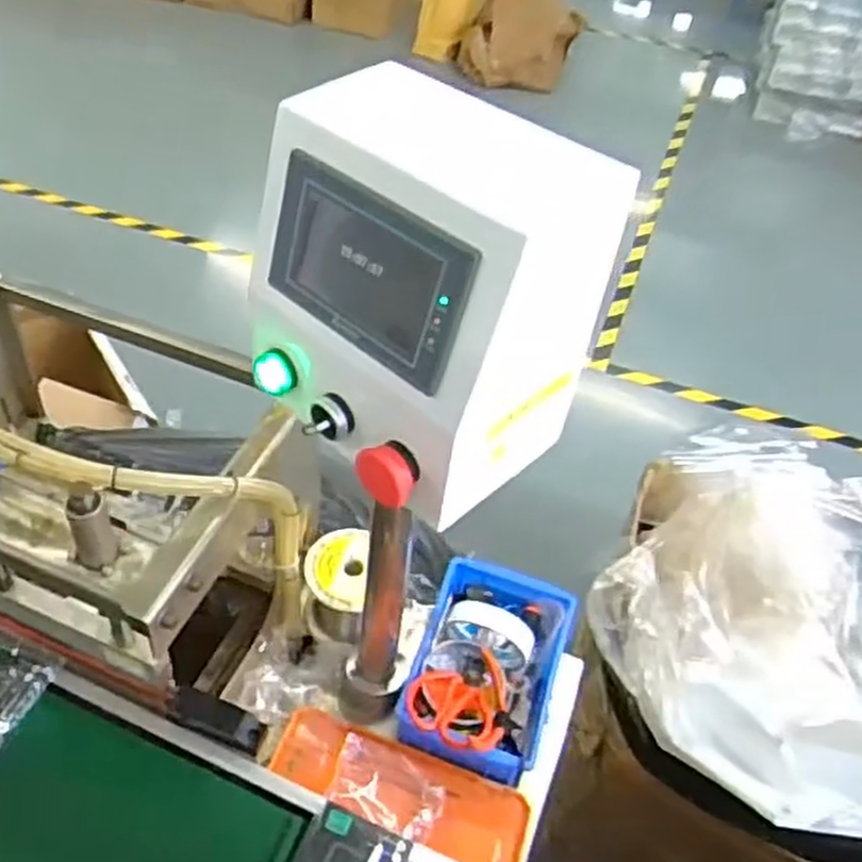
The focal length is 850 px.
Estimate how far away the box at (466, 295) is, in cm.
52.2
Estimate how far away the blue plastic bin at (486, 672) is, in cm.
86.1
